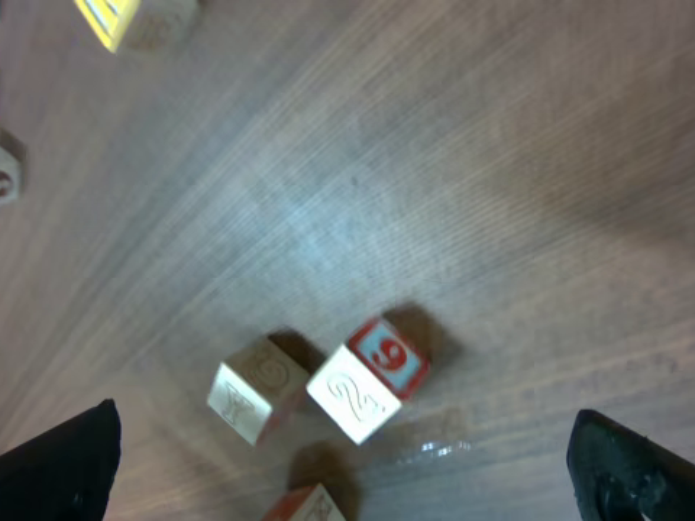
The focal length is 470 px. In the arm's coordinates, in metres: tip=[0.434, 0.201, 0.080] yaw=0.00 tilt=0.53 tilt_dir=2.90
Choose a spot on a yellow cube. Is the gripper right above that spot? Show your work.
Yellow cube: at (135, 23)
Spot straight below the gripper: (468, 294)
Error right in the picture: about -0.129 m
Error up in the picture: about 0.094 m
Picture right, in the arm's axes = (cos(yaw), sin(yaw)) = (cos(0.00), sin(0.00)) = (1.000, 0.000)
Picture up, in the arm's axes = (-sin(yaw), cos(yaw)) = (0.000, 1.000)
Move = error right * picture right + error up * picture up = -0.129 * (1.000, 0.000) + 0.094 * (0.000, 1.000) = (-0.129, 0.094) m
New position = tip + move = (0.434, 0.201) + (-0.129, 0.094) = (0.305, 0.295) m
Distance to move = sqrt((-0.129)^2 + 0.094^2) = 0.160 m
Lined up (within 0.02 m)? 0.160 >= 0.02, so no
